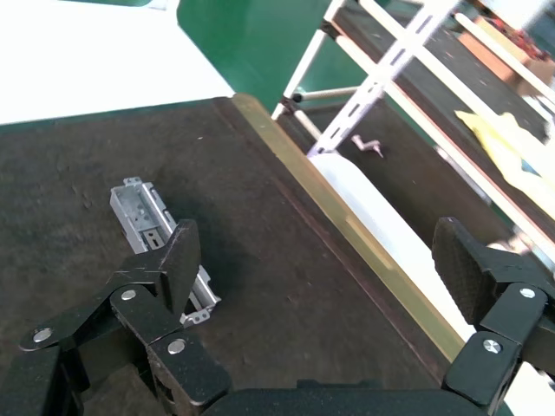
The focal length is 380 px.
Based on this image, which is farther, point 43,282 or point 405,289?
point 405,289

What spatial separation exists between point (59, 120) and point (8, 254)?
13.7 cm

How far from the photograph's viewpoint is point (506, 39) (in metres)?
1.224

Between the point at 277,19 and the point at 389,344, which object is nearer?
the point at 389,344

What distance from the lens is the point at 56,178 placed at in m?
0.316

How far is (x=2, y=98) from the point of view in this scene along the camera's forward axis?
0.455m

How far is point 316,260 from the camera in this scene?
1.295 feet

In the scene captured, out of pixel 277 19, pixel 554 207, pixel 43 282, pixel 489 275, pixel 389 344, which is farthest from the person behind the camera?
pixel 277 19

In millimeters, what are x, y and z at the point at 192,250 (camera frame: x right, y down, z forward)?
(-33, 17, 150)

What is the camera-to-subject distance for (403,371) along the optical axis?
0.358m

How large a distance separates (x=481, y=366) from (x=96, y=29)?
70.0 cm

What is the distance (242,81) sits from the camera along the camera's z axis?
1.760 m

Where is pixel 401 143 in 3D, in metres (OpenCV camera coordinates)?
(0.478, -0.249, 1.438)

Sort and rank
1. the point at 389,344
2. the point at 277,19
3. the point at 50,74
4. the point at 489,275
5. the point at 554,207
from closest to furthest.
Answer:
the point at 489,275, the point at 389,344, the point at 50,74, the point at 554,207, the point at 277,19

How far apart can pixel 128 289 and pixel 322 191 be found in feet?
1.172

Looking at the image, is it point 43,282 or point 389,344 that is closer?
point 43,282

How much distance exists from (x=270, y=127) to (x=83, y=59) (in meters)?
0.309

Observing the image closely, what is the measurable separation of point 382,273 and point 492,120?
2.004 ft

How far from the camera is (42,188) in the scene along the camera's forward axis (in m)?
0.306

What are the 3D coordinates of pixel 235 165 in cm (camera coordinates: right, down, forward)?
(-4.5, -4.7, 41.7)

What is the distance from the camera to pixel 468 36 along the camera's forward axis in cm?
125.6

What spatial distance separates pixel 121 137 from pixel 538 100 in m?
1.477

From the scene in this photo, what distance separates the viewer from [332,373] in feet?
1.061
